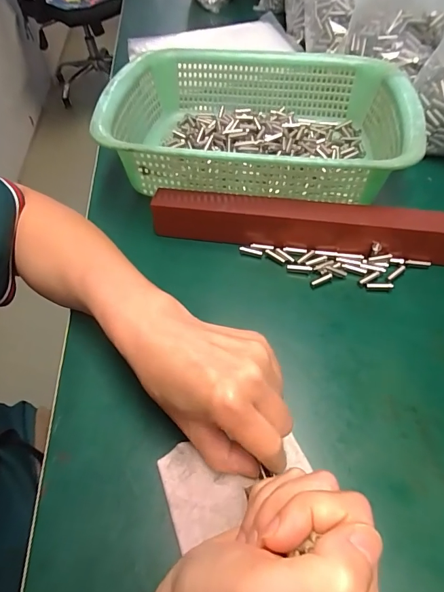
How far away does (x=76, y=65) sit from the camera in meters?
2.095

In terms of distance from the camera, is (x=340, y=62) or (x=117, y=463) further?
(x=340, y=62)

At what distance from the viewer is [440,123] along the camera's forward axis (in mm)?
408

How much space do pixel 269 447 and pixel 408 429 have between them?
400mm

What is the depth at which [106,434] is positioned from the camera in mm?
261

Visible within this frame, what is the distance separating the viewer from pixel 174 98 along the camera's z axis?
0.486 m

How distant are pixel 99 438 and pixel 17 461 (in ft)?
0.522

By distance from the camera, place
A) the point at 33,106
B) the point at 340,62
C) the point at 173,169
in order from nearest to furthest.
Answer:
1. the point at 173,169
2. the point at 340,62
3. the point at 33,106

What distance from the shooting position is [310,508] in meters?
0.148

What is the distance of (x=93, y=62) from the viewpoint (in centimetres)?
209.1

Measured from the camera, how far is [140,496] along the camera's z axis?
236 mm

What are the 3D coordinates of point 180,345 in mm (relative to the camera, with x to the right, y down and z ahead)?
(-24, 28, 225)

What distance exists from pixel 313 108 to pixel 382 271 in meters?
0.253

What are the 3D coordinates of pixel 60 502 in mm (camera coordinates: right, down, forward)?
(-98, 125, 239)

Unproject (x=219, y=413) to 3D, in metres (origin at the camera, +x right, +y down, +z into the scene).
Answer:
(-0.001, 0.059, 0.197)

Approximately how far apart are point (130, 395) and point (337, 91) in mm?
414

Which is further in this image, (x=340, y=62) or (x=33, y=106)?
(x=33, y=106)

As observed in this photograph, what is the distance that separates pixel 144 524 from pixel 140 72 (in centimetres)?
42.9

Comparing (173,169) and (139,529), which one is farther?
(173,169)

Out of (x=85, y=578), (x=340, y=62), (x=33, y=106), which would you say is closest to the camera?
(x=85, y=578)

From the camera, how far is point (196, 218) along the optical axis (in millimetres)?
354

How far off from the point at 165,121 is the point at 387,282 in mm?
335

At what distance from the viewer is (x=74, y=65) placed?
6.857ft
